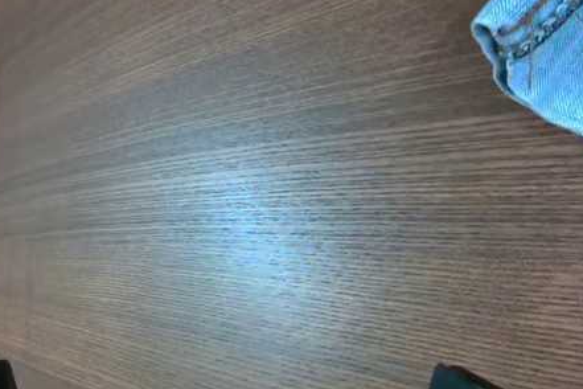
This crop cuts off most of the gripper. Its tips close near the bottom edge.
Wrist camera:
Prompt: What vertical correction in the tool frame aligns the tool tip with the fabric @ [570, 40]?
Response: 2.7 inches up

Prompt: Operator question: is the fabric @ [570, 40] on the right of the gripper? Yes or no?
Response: yes

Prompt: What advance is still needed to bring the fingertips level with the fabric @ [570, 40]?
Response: around 2.5 inches

